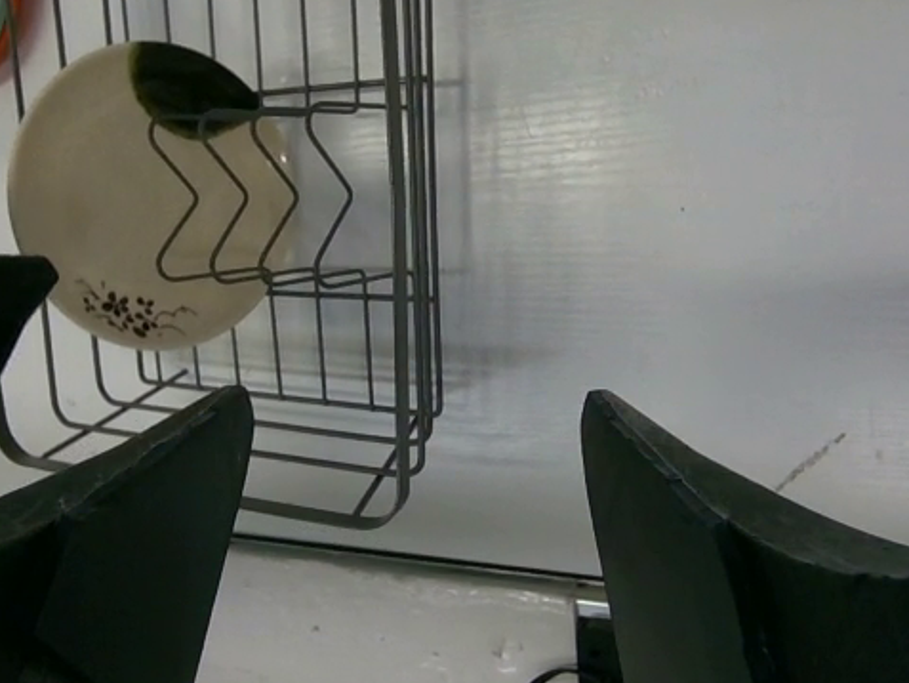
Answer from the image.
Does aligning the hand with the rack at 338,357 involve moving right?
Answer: no
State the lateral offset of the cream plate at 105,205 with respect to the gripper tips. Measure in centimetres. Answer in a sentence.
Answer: The arm's lateral step to align the jaws with the cream plate at 105,205 is 15.2 cm to the left.
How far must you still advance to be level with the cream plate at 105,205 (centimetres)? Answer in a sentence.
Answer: Moving straight along its axis, the tool tip reaches the level of the cream plate at 105,205 after 17.8 cm.
